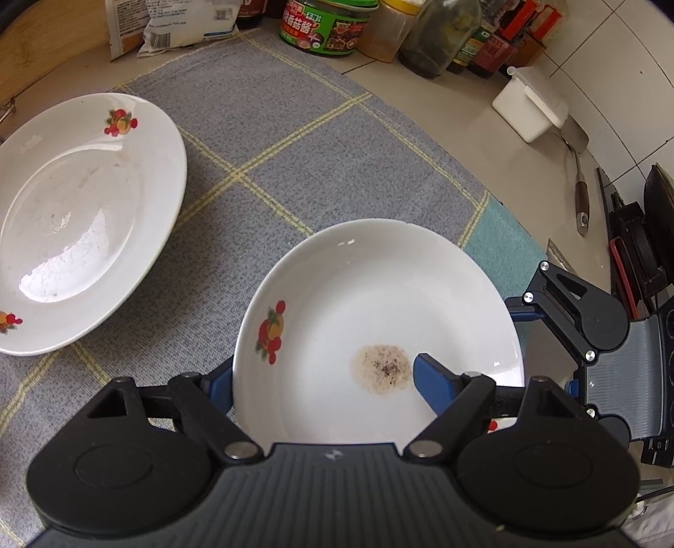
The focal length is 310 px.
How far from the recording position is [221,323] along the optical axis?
16.2 cm

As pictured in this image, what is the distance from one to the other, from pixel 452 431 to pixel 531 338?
23.0 centimetres

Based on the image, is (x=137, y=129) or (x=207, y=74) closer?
(x=137, y=129)

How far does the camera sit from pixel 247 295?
0.567 feet

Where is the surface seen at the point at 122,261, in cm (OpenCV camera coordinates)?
(-11.6, -1.2, 14.5)

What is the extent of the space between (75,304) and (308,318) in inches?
5.22

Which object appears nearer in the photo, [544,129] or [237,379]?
[237,379]

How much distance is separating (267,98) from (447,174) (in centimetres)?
17.7

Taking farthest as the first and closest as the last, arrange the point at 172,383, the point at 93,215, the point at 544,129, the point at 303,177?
the point at 544,129 → the point at 303,177 → the point at 93,215 → the point at 172,383

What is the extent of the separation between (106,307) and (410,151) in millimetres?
263

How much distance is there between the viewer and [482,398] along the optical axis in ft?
0.27

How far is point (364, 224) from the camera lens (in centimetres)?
16.3

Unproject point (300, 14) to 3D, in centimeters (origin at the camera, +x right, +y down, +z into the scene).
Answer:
(-3.4, -28.4, 24.0)

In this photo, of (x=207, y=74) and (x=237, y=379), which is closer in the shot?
(x=237, y=379)

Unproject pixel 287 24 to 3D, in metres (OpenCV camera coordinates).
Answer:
(-0.052, -0.288, 0.259)

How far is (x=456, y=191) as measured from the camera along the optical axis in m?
0.27

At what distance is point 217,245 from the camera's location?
0.582ft

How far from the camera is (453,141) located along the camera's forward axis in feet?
0.99

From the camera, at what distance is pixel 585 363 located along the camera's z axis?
0.15m

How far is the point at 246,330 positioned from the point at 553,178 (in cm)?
50.0

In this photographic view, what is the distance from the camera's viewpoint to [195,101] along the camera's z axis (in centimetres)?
21.0

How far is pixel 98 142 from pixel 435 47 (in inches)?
15.08

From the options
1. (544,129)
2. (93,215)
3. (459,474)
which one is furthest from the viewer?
(544,129)
